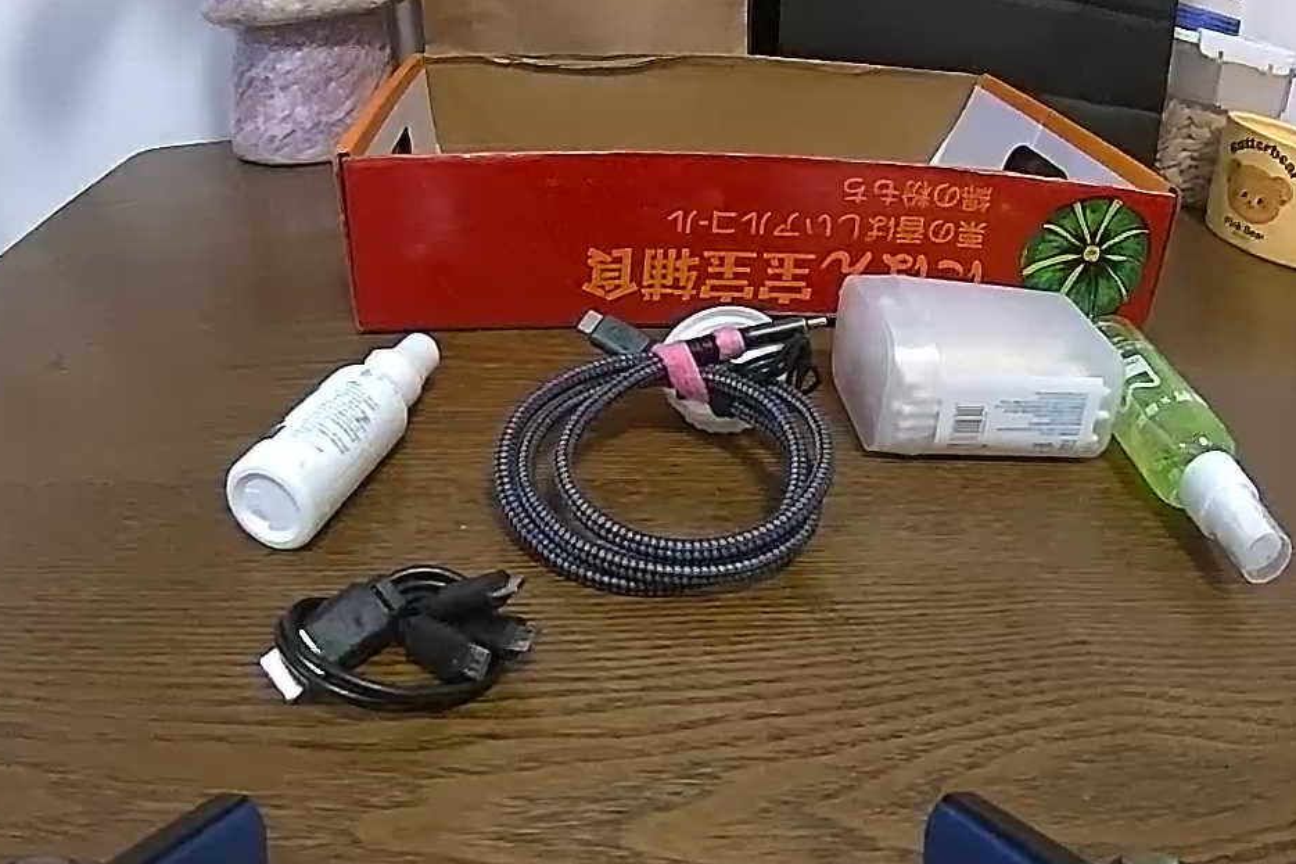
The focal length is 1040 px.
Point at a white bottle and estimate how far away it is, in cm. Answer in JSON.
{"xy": [298, 476], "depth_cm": 26.0}
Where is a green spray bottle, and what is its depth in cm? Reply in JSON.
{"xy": [1169, 432], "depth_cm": 28.8}
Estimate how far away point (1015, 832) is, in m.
0.118
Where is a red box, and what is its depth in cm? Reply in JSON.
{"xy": [506, 194], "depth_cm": 35.2}
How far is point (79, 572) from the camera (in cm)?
26.9
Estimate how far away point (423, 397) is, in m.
0.345
